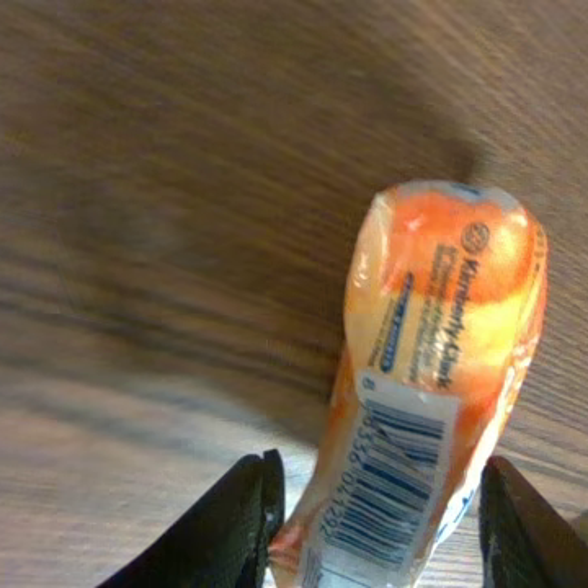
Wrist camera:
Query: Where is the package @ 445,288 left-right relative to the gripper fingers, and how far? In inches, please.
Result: To be in line with the package @ 445,288, the fingertips should slide 0.5 in right.
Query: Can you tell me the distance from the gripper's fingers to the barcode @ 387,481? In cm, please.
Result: The gap between the jaw tips and the barcode @ 387,481 is about 0.4 cm.
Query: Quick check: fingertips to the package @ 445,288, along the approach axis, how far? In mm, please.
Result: Ignoring sideways offset, the package @ 445,288 is ahead of the fingertips along the tool axis by 6 mm.
